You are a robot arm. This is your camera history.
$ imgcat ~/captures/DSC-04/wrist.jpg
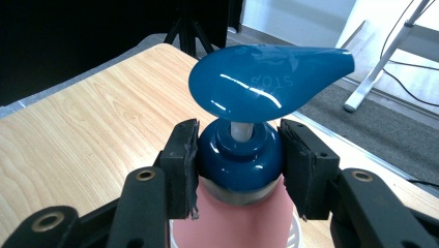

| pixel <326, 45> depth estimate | 142.9cm |
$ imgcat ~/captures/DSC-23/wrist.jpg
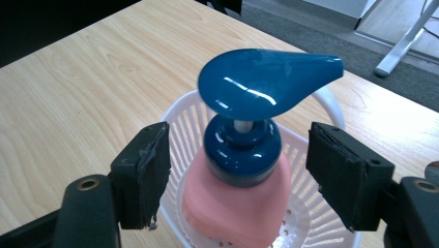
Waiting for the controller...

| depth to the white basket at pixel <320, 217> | 18.9cm |
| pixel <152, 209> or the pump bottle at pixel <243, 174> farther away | The pump bottle at pixel <243, 174> |
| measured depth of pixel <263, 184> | 11.7cm |
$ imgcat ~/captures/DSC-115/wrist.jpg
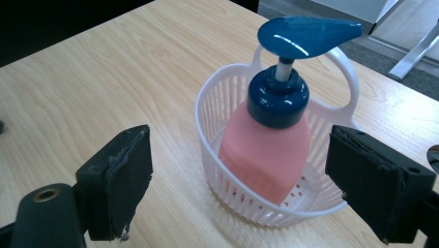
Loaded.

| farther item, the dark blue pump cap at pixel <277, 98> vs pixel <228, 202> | Pixel <228, 202> |
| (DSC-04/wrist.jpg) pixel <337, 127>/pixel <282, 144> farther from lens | Pixel <337, 127> |
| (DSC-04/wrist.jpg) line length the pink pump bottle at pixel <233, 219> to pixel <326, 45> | 159.2cm |
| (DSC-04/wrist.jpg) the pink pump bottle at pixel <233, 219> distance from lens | 9.5cm |
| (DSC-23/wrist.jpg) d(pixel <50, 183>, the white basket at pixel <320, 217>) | 27.0cm |
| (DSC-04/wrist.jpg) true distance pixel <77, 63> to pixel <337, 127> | 132.5cm |
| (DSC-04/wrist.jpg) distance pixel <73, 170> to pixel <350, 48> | 184.9cm |
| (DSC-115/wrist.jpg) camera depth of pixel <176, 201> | 23.0cm |
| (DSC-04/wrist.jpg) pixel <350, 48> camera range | 162.3cm |
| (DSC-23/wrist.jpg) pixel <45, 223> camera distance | 5.8cm |
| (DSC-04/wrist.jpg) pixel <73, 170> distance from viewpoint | 33.0cm |
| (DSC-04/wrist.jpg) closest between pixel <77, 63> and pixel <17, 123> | Pixel <17, 123> |
